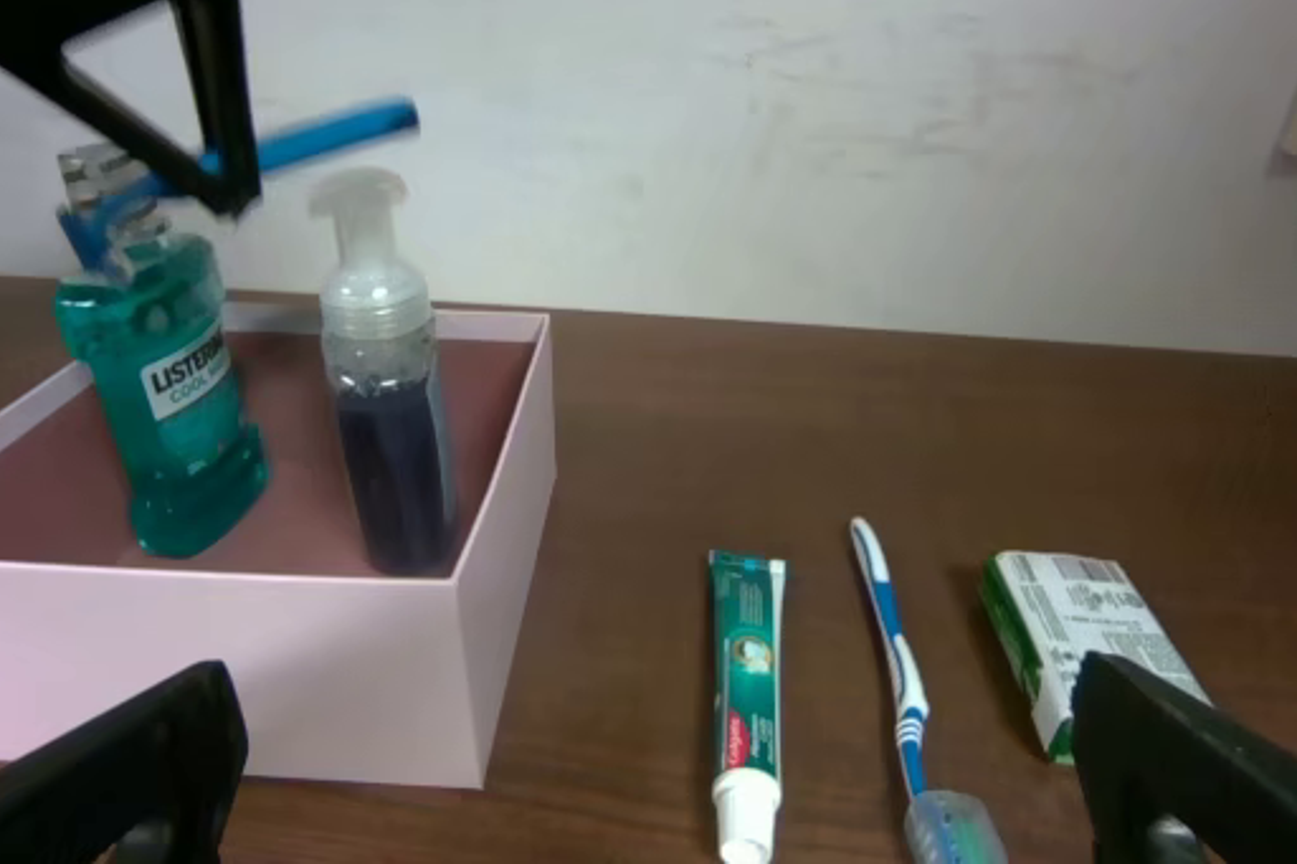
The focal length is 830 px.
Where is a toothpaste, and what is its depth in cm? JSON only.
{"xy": [748, 576], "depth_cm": 35.3}
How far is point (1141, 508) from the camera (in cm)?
42.5
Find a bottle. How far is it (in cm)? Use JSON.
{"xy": [140, 307], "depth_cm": 31.9}
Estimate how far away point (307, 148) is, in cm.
26.7
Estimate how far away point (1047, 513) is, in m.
0.42
